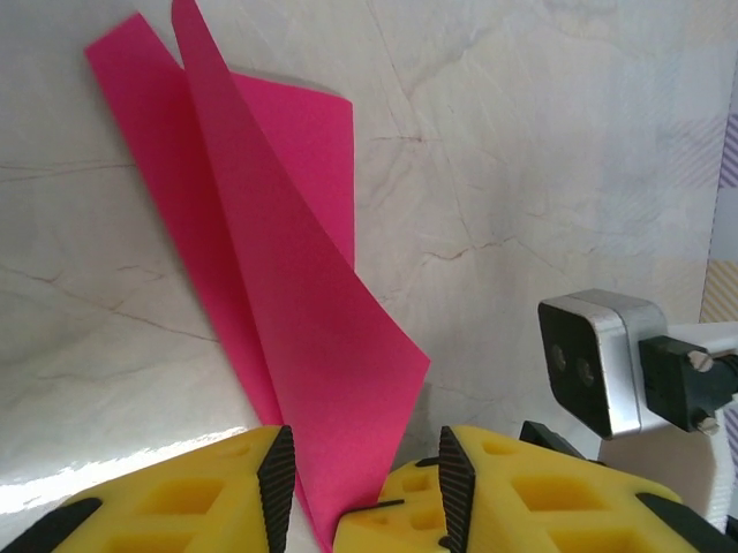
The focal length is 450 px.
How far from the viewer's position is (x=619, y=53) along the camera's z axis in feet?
0.945

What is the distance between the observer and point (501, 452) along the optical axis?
0.251ft

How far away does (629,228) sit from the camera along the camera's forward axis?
33.2 centimetres

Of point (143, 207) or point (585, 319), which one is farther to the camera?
point (585, 319)

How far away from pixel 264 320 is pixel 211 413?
0.034m

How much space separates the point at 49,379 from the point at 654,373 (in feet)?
0.530

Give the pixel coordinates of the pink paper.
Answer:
(288, 288)

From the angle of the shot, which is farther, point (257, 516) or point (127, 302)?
point (127, 302)

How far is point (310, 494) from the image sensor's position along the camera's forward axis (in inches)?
5.68

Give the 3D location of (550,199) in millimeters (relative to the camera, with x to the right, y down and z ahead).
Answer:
(104, -43, 249)

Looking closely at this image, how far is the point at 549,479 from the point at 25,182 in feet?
0.388

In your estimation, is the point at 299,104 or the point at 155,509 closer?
the point at 155,509

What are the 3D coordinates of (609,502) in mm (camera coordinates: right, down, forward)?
(34, 31, 61)

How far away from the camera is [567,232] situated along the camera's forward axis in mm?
267

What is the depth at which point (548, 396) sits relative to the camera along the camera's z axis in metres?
0.274

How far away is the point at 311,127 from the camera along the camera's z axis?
0.142m

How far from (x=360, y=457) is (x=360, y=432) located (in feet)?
0.033

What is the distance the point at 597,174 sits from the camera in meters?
0.286
